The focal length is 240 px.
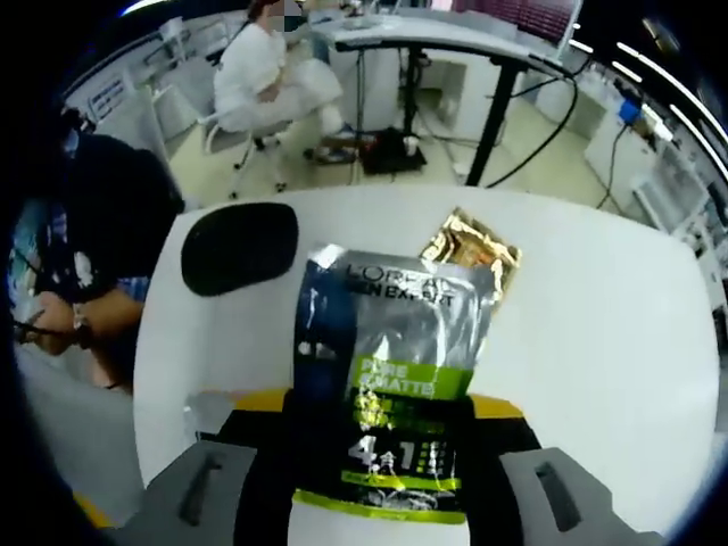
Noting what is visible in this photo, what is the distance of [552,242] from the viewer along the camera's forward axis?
0.168 meters

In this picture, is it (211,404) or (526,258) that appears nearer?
(211,404)

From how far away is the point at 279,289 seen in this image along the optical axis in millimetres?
145

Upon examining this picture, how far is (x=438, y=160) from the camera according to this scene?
1304mm

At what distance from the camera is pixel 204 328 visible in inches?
5.19

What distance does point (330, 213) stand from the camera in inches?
6.79

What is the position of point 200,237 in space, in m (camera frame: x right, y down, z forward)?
(-0.126, -0.034, 0.133)

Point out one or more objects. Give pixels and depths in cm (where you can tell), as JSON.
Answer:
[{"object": "gold sachet", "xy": [473, 250], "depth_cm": 15.6}, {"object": "seated person", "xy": [267, 80]}, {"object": "white table", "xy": [614, 342]}, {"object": "desk", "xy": [456, 40]}]

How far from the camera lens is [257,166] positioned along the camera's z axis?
1241 millimetres

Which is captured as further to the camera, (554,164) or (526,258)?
(554,164)

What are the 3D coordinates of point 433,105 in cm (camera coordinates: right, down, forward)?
(43.9, -145.0, 151.3)

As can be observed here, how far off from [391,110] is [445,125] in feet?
1.530

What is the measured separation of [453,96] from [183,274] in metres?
1.718

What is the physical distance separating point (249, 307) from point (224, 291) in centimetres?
2.6

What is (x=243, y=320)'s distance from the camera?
0.445 ft

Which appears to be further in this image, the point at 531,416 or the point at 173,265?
the point at 173,265

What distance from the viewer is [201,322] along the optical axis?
133 mm

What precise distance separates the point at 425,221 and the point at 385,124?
56.53 inches
